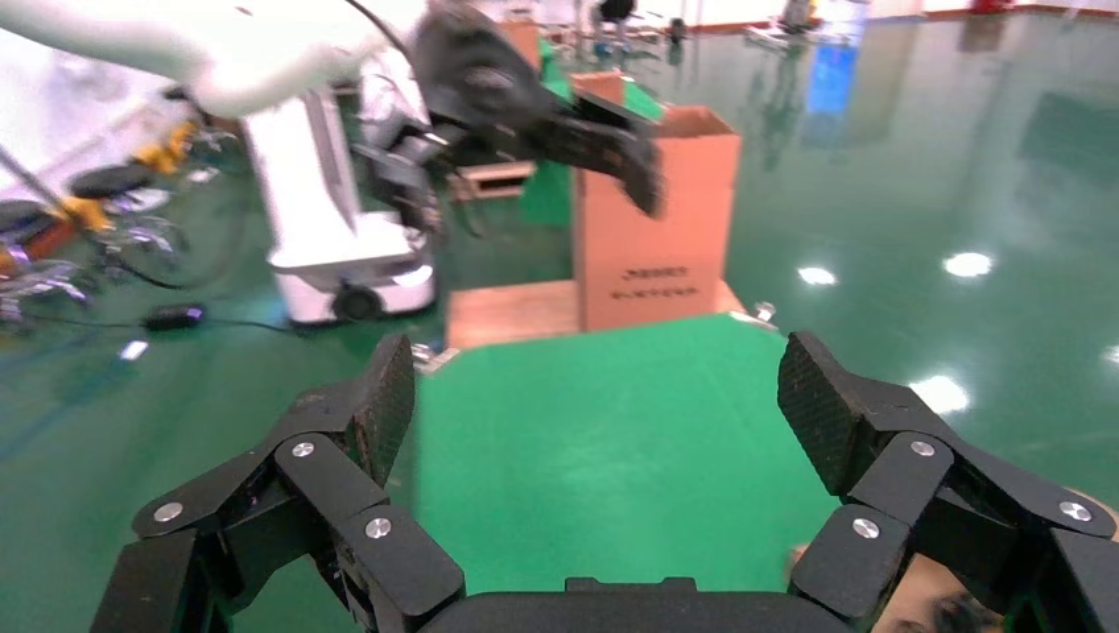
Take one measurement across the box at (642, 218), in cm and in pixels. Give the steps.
Actual size ≈ 41.8 cm
Edge pixels: (574, 218), (730, 218)
Size in pixels = 730 - 574 = 156 px
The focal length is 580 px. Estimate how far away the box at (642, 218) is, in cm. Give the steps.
Depth = focal length × actual size / size in pixels = 580 × 41.8 / 156 = 155.4 cm
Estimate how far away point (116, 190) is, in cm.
278.6
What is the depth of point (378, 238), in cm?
228.0
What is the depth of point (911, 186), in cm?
304.9
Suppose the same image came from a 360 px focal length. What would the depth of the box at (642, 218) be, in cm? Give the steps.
Depth = focal length × actual size / size in pixels = 360 × 41.8 / 156 = 96.5 cm
